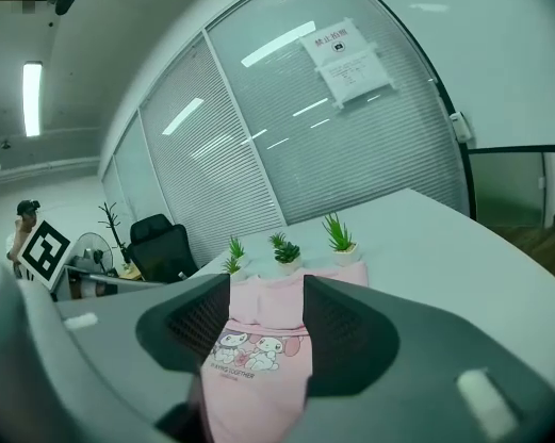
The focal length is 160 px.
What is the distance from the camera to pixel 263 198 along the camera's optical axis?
99.6 cm

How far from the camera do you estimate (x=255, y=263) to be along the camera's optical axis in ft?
1.985

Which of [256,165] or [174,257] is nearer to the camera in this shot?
[256,165]

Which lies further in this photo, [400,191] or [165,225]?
[165,225]

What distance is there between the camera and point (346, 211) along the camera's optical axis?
0.749 meters

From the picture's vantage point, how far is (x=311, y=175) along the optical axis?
0.855 metres

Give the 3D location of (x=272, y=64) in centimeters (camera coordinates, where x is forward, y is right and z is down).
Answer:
(67.6, -1.6, -90.5)

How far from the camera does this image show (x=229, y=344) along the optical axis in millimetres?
267

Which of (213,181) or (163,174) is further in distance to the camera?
(163,174)

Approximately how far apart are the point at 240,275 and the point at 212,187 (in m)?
0.826

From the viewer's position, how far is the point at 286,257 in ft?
1.369

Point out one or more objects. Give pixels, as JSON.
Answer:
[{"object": "shirt", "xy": [266, 368]}]

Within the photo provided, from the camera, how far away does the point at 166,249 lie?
1156mm

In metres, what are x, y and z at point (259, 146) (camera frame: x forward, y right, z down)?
(0.889, -0.105, -0.447)

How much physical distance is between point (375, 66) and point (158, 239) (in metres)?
1.845

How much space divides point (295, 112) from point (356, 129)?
13.25 inches

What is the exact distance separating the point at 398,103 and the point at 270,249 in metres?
0.953

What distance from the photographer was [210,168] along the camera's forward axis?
1055 millimetres
